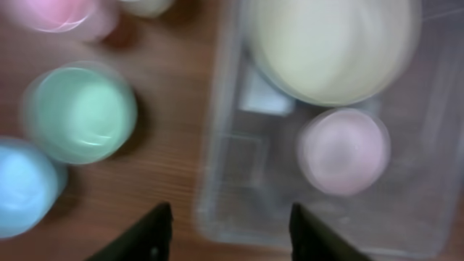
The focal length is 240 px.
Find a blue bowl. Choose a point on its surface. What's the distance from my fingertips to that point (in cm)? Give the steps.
Where the fingertips would meet: pixel (229, 214), depth ≈ 9.5 cm
Blue bowl: pixel (22, 185), depth ≈ 33.8 cm
Ahead = object depth - fingertip depth = 33.8 - 9.5 = 24.3 cm
Right of the fingertips ≈ -30.4 cm
Down from the fingertips ≈ 4.5 cm
Total distance = √(ahead² + right² + down²) = √(24.3² + (-30.4)² + 4.5²) = 39.2 cm
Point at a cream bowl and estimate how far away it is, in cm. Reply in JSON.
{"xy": [333, 47], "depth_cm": 32.7}
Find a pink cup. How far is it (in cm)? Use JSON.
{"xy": [54, 11], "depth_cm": 26.5}
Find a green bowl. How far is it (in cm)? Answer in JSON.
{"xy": [80, 112], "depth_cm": 33.2}
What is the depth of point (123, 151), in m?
0.344
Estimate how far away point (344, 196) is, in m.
0.378
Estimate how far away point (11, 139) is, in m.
0.331
